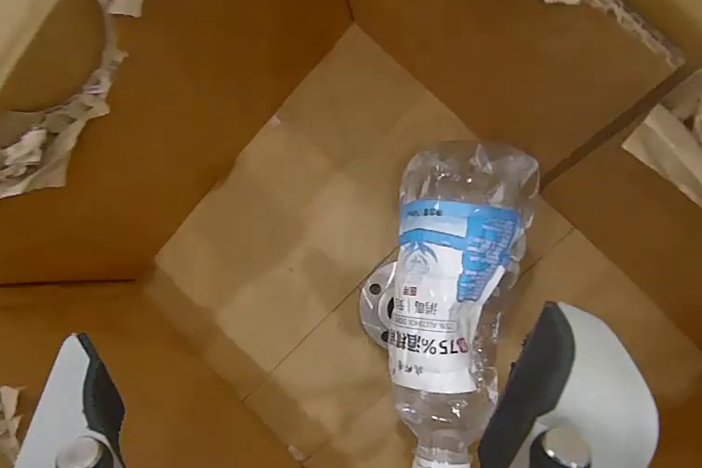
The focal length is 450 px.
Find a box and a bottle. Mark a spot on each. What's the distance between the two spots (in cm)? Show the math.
Box: at (233, 94), depth ~ 24.3 cm
Bottle: at (467, 196), depth ~ 21.4 cm
Difference in the image plane ~ 13.4 cm
Depth difference = 24.3 - 21.4 = 2.9 cm
Total distance = sqrt(difference in the image plane**2 + depth difference**2) = sqrt(13.4**2 + 2.9**2) = 13.7 cm
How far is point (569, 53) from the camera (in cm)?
13.7
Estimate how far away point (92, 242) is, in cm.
25.1
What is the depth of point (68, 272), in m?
0.257
